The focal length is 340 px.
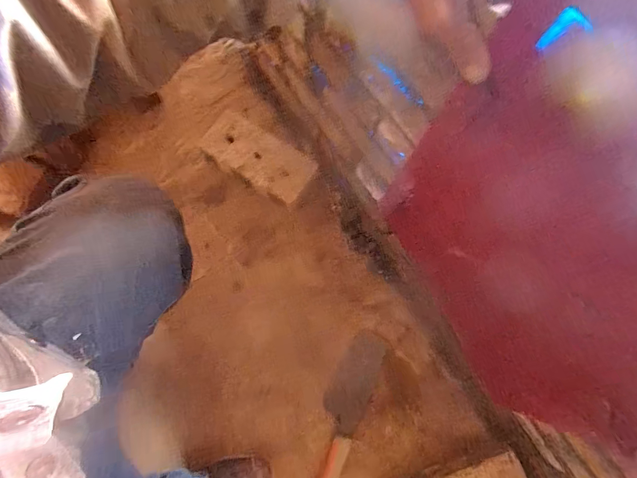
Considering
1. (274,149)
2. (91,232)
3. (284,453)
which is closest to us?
(91,232)

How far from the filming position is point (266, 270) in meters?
0.676

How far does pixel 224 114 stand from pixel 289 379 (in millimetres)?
566

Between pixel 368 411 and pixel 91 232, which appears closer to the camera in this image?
pixel 91 232

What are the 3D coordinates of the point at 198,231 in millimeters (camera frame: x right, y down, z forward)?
(-246, -15, 689)

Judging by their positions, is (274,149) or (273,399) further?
(274,149)

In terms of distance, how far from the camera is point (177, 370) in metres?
0.632

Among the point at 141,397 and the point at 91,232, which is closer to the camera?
the point at 91,232

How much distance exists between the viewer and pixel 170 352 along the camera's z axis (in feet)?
2.099

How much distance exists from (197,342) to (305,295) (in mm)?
226

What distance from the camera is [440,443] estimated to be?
2.011ft

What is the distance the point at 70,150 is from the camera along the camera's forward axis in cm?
66.5

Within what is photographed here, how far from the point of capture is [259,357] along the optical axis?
639mm

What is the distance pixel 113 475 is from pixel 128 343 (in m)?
0.121

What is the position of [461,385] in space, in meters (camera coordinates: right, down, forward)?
(0.271, 0.277, 0.635)

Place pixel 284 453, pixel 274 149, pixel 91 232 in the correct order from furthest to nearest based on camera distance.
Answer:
1. pixel 274 149
2. pixel 284 453
3. pixel 91 232

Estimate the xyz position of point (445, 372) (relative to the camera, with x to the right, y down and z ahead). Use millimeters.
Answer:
(241, 253, 639)

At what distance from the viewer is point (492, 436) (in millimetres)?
630

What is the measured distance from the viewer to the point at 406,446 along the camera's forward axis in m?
0.604

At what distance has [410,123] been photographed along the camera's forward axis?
0.392 metres

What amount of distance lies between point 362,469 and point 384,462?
42 mm

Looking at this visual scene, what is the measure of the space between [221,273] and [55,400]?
527mm

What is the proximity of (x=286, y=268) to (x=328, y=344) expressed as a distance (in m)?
0.169
